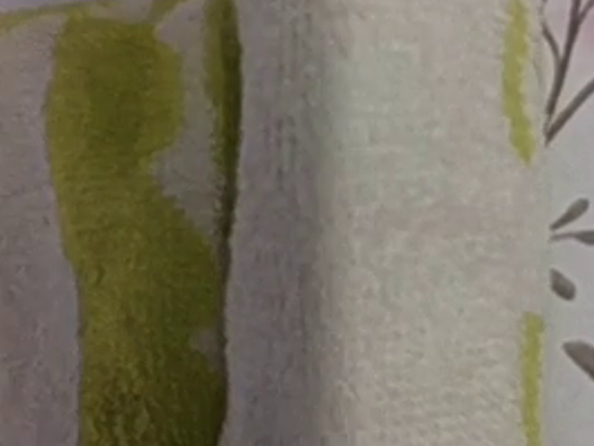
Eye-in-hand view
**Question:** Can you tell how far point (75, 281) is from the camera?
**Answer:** 97mm.

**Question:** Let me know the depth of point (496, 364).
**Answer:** 79mm.

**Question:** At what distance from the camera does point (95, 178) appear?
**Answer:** 96mm.

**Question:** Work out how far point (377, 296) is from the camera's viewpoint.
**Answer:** 77mm.

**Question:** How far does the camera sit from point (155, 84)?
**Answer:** 96mm.

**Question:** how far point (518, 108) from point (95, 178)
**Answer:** 53mm.

